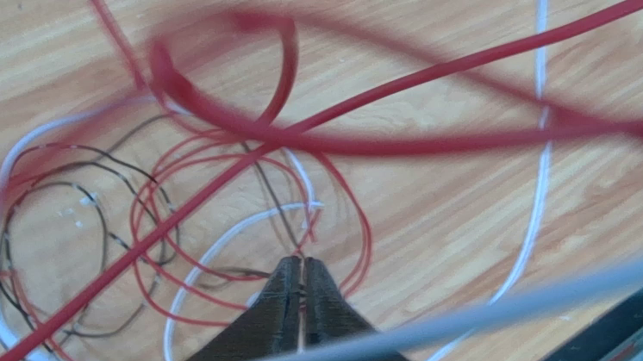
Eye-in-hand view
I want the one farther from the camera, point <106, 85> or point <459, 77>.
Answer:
Point <459, 77> lies farther out.
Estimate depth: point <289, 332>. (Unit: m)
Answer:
Close to 0.093 m.
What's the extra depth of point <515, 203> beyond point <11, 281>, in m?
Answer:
Roughly 0.095 m.
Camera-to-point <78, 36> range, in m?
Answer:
Its depth is about 0.281 m.
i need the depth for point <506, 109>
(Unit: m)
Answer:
Approximately 0.360 m.
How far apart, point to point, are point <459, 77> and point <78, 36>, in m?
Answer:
Roughly 0.220 m in a straight line.
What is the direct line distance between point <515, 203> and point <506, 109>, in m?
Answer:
Looks like 0.060 m.
